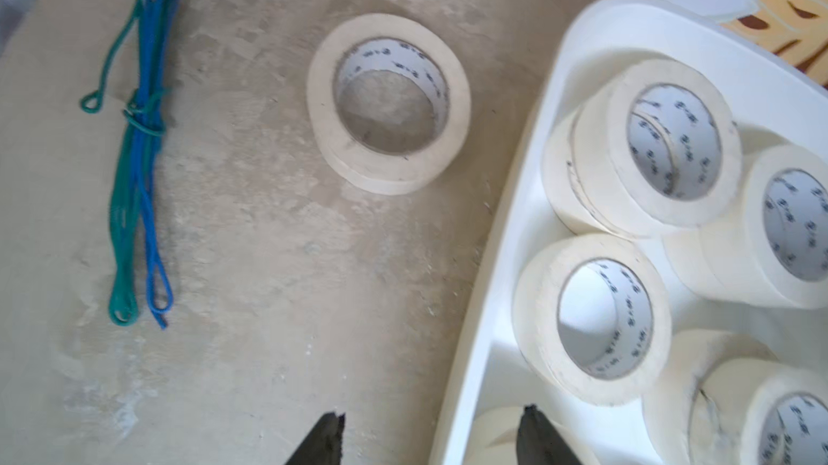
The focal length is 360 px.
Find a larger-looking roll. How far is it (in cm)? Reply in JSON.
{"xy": [678, 183], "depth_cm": 28.4}
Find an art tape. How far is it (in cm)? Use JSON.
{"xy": [800, 205], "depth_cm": 30.2}
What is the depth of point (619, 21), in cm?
24.5
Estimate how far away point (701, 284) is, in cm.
30.6
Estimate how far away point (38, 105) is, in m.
0.229
